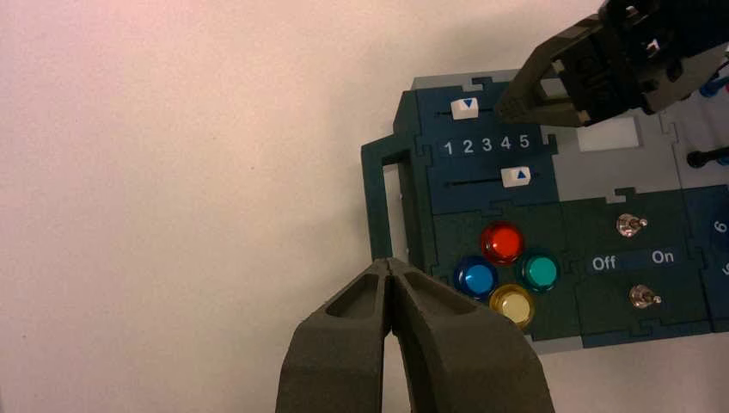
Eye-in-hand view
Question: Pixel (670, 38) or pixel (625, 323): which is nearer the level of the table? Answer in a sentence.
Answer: The one that's lower is pixel (625, 323).

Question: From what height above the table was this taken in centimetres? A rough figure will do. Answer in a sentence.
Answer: The camera is 36 cm above the table.

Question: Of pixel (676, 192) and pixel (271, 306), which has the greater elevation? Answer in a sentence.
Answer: The one that's higher is pixel (676, 192).

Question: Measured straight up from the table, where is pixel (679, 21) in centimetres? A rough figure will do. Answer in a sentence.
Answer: Measured up from the table, pixel (679, 21) is at 22 cm.

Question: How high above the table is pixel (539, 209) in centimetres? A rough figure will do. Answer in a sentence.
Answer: Relative to the table, the height of pixel (539, 209) is 9 cm.

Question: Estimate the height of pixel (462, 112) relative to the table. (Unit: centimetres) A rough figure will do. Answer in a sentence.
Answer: Relative to the table, the height of pixel (462, 112) is 10 cm.

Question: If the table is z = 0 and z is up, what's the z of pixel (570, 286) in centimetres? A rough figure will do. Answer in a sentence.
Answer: Relative to the table, the height of pixel (570, 286) is 9 cm.

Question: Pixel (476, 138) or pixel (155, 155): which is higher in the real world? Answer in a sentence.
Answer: Of pixel (476, 138) and pixel (155, 155), pixel (476, 138) is higher.

